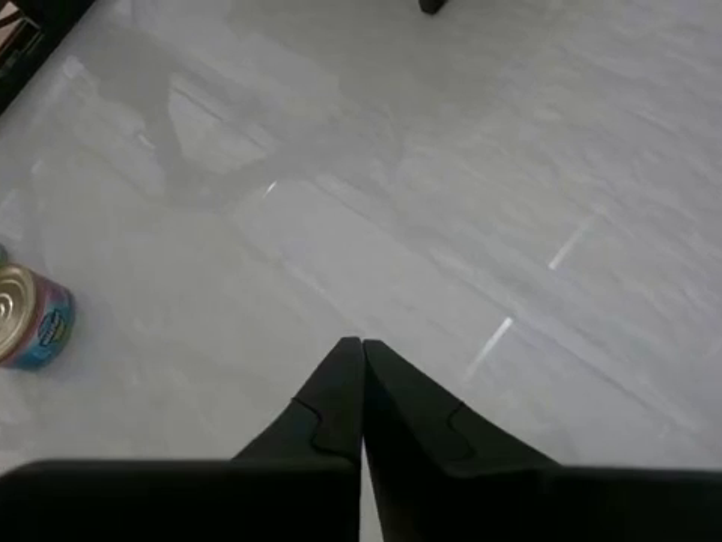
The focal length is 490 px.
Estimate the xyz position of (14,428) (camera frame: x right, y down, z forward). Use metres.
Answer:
(-0.286, 0.130, 0.374)

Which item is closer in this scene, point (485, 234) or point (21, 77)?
point (485, 234)

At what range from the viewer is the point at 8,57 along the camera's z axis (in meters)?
0.551

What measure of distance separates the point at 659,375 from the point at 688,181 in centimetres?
10.9

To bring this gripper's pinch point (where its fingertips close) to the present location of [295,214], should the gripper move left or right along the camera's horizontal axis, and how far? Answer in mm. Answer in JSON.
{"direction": "left", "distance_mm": 50}

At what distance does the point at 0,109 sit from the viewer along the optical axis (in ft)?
1.776

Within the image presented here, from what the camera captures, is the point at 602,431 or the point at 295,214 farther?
the point at 295,214

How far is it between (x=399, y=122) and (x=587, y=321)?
0.184 meters

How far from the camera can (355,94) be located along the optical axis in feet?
1.242

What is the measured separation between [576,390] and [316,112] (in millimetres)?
269

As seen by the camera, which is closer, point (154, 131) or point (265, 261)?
point (265, 261)

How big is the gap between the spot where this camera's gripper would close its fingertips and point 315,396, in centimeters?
3.6

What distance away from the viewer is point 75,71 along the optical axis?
0.524 metres

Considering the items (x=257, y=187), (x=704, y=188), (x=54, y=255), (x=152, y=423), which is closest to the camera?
(x=704, y=188)

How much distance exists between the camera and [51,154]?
19.15 inches

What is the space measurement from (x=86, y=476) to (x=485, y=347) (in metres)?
0.269

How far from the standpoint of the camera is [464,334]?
0.291m

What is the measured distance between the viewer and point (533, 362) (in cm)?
27.4

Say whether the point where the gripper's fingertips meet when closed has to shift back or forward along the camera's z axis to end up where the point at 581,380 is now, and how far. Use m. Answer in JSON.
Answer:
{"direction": "forward", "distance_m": 0.155}

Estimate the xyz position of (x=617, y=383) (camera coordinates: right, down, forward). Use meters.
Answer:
(0.130, 0.057, 0.259)

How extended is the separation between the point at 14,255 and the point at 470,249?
1.425ft

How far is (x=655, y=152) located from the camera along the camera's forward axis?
0.293m

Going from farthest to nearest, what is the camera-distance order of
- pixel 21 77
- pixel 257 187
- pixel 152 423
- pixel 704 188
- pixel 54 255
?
pixel 21 77 > pixel 54 255 > pixel 257 187 > pixel 152 423 > pixel 704 188

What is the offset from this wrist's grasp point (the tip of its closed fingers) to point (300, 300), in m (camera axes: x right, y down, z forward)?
(-0.043, 0.001, 0.223)

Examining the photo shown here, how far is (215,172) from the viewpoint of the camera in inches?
15.72

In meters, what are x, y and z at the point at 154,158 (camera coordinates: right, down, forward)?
(-0.190, -0.103, 0.431)

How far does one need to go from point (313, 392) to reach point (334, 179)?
294 millimetres
